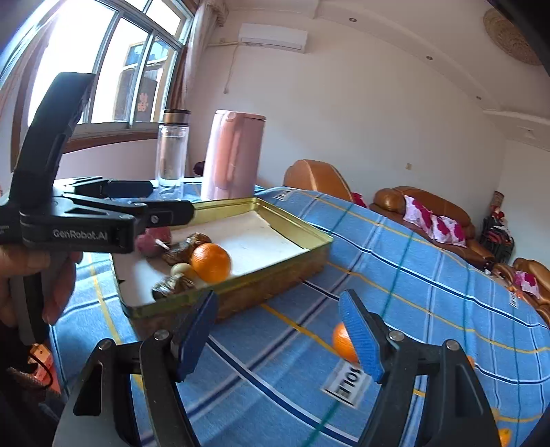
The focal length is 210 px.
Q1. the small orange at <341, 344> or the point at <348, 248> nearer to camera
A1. The small orange at <341, 344>

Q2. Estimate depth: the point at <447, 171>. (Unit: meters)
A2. 2.33 metres

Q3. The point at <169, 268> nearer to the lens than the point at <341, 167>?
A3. Yes

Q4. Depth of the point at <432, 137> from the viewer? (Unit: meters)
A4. 2.15 metres

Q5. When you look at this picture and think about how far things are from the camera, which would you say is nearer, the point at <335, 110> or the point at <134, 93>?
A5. The point at <134, 93>

